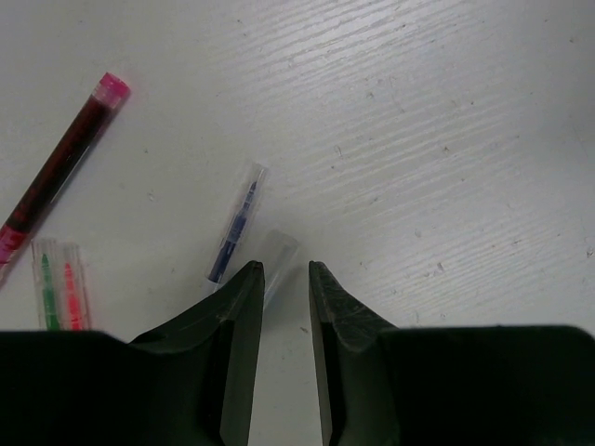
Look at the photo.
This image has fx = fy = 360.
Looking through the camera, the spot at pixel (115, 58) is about 14.3 cm away.
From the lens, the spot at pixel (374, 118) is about 14.9 cm away.
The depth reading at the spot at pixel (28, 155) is 15.0 cm.
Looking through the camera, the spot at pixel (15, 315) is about 16.4 cm away.
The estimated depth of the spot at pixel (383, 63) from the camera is 14.5 cm.
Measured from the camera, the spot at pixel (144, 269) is 16.0 cm away.
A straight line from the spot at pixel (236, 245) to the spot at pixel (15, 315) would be 10.7 cm long.
